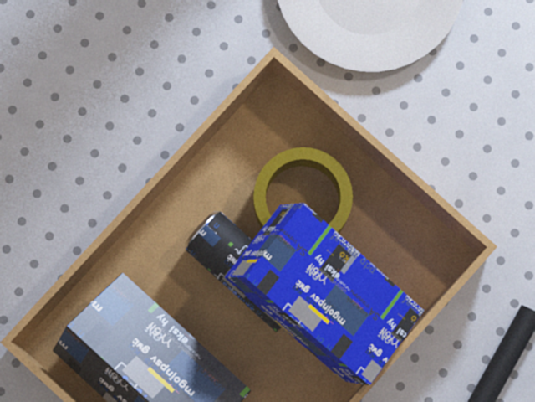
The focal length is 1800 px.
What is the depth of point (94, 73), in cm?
187.6
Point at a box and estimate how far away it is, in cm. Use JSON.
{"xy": [324, 293], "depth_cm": 173.3}
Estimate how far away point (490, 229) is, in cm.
185.7
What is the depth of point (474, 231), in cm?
178.1
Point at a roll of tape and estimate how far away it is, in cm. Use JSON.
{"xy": [309, 161], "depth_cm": 182.3}
